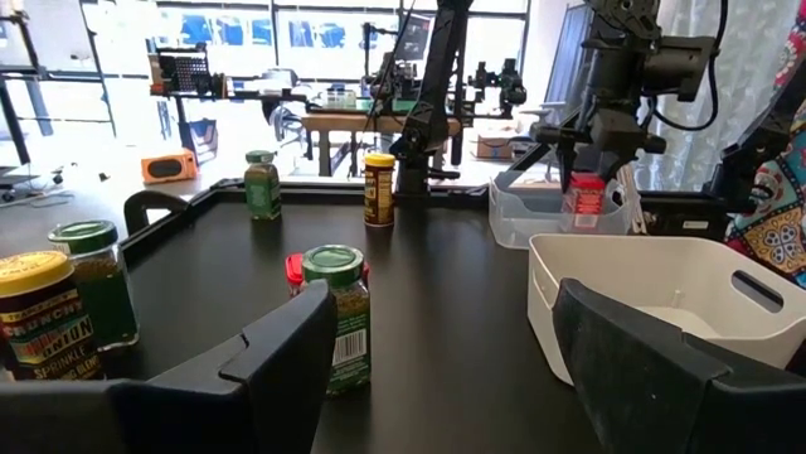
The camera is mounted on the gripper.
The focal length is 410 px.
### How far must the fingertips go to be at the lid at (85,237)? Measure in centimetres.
Roughly 35.4 centimetres.

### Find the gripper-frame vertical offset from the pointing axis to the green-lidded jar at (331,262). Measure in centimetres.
Down by 7.3 centimetres.

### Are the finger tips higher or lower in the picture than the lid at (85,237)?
Lower.

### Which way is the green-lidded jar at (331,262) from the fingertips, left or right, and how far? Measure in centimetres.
Left by 6.8 centimetres.

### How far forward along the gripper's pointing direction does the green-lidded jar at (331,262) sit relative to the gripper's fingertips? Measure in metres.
Roughly 0.187 metres.

